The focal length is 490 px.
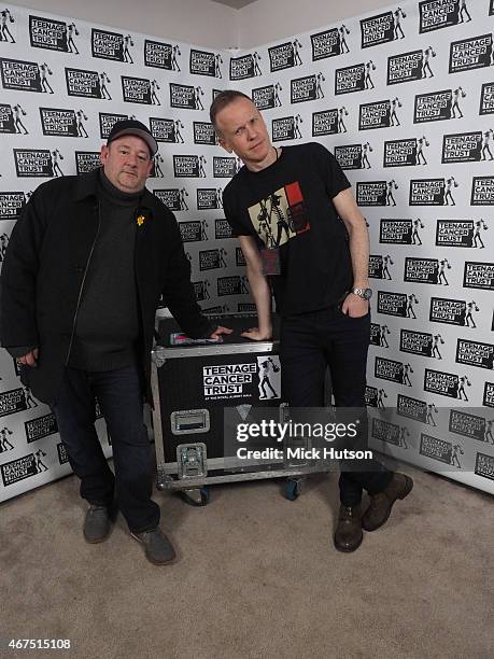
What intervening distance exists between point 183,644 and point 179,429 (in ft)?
2.65

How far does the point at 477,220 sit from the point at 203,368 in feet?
4.11

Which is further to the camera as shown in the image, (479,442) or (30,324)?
(479,442)

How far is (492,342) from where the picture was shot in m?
2.03

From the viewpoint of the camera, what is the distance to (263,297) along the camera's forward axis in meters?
2.04

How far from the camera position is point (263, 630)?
5.03 feet

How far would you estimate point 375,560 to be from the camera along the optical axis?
1.81 meters

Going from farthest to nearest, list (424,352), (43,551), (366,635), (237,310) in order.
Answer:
(237,310), (424,352), (43,551), (366,635)

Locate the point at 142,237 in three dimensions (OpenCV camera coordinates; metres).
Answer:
(-0.36, -0.32, 1.70)

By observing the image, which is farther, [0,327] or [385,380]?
[385,380]

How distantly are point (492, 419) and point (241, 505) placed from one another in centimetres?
114

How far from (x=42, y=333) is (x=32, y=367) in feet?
0.49

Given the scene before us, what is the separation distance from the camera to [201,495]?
2.16m

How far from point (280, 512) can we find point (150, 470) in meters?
0.61

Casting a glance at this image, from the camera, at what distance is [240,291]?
2.98m

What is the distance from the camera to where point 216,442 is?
2.14 meters

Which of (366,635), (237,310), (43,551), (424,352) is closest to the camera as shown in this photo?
(366,635)

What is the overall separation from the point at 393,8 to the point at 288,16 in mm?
669

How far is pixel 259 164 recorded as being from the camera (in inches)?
69.4

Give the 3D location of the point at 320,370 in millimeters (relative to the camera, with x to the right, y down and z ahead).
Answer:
(280, 159, 1888)

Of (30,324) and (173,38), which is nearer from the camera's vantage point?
(30,324)

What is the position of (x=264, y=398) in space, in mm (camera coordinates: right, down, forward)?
(74, 297, 2109)

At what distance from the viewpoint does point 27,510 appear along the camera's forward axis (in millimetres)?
2158
